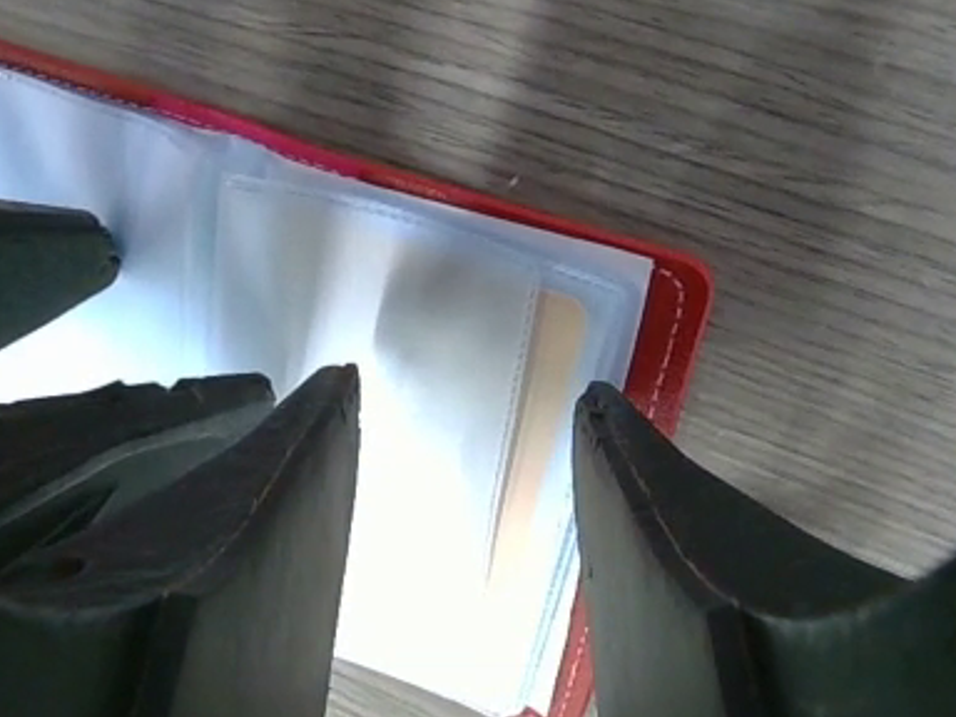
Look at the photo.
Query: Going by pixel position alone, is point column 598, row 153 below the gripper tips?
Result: No.
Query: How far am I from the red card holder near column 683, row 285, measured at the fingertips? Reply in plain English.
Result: It measures 38 millimetres.
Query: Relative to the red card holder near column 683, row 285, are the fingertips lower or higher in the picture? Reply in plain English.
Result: In the picture, the fingertips appear lower than the red card holder near column 683, row 285.
